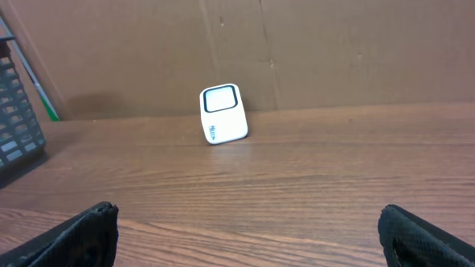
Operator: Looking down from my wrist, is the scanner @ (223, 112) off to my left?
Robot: yes
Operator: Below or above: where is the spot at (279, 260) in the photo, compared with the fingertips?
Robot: In the photo, the spot at (279, 260) is below the fingertips.
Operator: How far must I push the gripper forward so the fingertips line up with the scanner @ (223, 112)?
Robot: 422 millimetres or so.
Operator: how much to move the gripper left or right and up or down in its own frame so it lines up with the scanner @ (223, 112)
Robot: It's 68 millimetres left and 135 millimetres down in the gripper's frame.
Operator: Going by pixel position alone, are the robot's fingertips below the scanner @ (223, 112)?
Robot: Yes.
